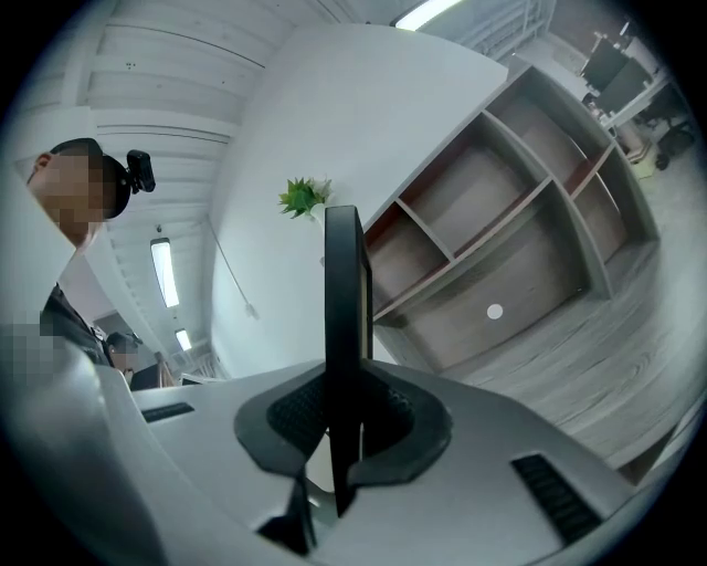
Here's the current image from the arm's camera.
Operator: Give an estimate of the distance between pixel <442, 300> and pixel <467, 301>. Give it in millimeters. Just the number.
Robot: 81
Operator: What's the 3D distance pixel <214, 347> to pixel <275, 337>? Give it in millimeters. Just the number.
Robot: 3673
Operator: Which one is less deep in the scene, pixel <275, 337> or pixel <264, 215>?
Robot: pixel <264, 215>
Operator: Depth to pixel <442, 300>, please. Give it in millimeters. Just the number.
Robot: 500
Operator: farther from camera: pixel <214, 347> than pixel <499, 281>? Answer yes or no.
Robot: Yes
